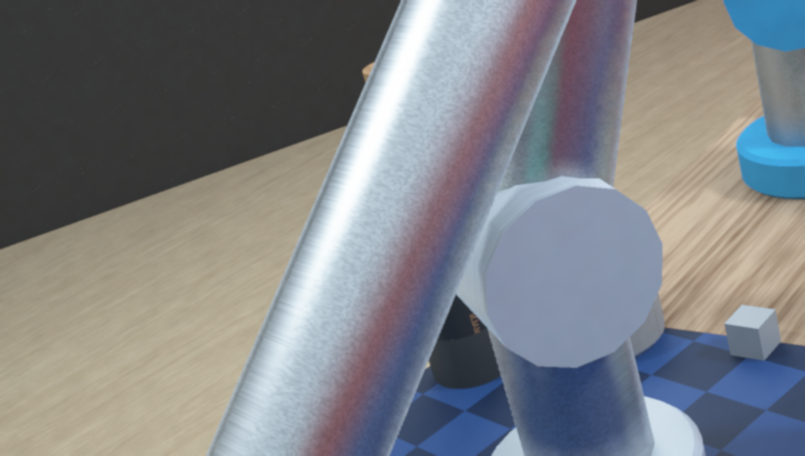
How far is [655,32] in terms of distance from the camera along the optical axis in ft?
14.845

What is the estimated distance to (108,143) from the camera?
14.278ft

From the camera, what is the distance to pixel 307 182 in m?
4.133

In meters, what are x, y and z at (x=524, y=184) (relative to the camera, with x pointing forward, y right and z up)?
(0.626, 0.060, 0.021)

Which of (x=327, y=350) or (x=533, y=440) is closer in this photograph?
(x=327, y=350)

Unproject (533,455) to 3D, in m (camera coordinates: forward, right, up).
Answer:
(0.701, 0.071, -0.125)

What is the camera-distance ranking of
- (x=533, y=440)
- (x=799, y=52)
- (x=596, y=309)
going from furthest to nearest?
(x=799, y=52) → (x=533, y=440) → (x=596, y=309)

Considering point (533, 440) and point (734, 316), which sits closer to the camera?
point (533, 440)

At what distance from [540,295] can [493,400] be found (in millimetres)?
260

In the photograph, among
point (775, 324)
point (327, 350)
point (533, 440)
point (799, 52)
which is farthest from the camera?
point (799, 52)

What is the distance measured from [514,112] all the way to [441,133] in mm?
38

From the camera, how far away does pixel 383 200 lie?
21.07 inches

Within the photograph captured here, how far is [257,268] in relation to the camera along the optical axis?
11.874 feet

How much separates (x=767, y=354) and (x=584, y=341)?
23.7 cm

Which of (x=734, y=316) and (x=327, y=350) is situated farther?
(x=734, y=316)

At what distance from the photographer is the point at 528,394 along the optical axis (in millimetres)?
676

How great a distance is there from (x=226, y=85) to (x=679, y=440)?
3801 millimetres

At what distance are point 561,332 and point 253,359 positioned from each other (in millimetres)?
166

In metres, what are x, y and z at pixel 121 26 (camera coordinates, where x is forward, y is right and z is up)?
(4.234, -0.928, 0.667)

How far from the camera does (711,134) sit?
3.582 metres

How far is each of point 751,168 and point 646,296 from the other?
0.425m

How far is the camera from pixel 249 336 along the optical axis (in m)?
3.242

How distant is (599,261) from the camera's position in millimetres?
625
